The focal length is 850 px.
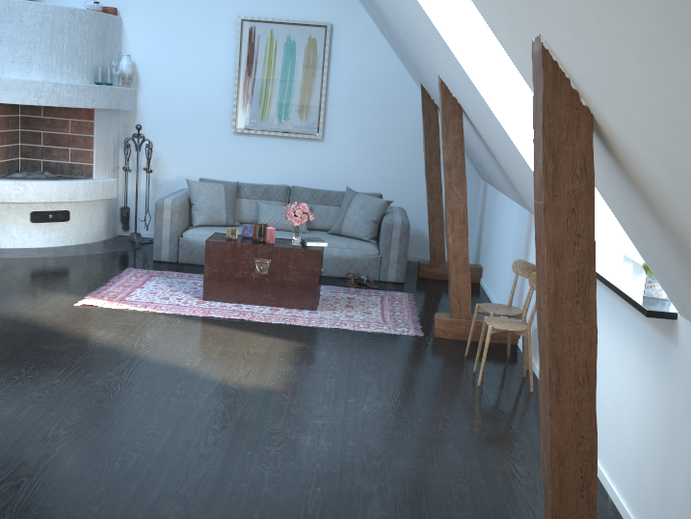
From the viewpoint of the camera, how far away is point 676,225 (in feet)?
7.97

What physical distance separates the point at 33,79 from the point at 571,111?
22.2 ft

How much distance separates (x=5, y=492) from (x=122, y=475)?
1.58 feet

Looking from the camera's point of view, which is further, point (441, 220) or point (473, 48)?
point (441, 220)

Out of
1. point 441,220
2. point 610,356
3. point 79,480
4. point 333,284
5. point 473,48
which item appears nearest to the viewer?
point 79,480

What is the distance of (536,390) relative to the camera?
5287 millimetres

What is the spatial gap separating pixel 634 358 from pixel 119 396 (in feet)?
8.56

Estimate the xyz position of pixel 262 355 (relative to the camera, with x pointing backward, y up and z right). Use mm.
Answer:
(-5494, -621, -536)

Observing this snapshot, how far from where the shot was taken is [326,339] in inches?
237

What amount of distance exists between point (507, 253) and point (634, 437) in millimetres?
3620

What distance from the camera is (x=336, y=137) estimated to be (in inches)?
361

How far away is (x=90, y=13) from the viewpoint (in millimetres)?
8435

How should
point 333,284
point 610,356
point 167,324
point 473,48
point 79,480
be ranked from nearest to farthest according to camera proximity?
1. point 79,480
2. point 610,356
3. point 473,48
4. point 167,324
5. point 333,284

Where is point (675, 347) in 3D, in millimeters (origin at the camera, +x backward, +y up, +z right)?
(-3308, -340, 1264)

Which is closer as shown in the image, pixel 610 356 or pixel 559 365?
pixel 559 365

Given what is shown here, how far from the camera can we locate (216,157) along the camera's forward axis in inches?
364

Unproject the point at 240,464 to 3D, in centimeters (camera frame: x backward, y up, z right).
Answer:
(-383, -93, -48)

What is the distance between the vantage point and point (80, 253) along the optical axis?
8277 mm

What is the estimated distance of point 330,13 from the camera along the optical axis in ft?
29.4

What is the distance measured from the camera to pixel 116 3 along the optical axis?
354 inches

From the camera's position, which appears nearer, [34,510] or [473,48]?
[34,510]

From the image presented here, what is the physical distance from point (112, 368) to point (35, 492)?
1612 mm

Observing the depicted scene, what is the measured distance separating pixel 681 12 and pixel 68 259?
7175 mm
